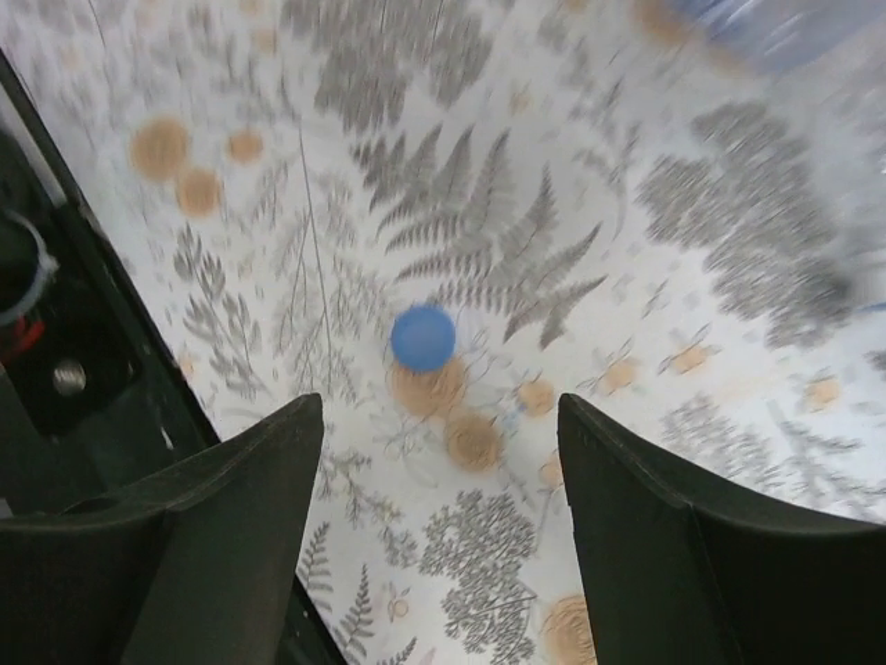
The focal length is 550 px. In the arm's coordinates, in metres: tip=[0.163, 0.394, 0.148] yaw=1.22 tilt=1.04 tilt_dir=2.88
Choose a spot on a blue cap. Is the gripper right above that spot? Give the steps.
Blue cap: at (422, 335)
Going straight down, the gripper lands at: (478, 417)
Offset right in the image ≈ -0.029 m
Offset up in the image ≈ 0.042 m
Image right, in the arm's axes = (cos(yaw), sin(yaw)) = (cos(1.22), sin(1.22)) = (0.344, 0.939)
Image up, in the arm's axes = (-sin(yaw), cos(yaw)) = (-0.939, 0.344)
Move = offset right · image right + offset up · image up = -0.029 · (0.344, 0.939) + 0.042 · (-0.939, 0.344) = (-0.049, -0.013) m
Target = tip + move = (0.163, 0.394) + (-0.049, -0.013) = (0.114, 0.381) m
Length of the move = √((-0.049)² + (-0.013)²) = 0.051 m
Lined up (within 0.02 m)? 0.051 ≥ 0.02, so no
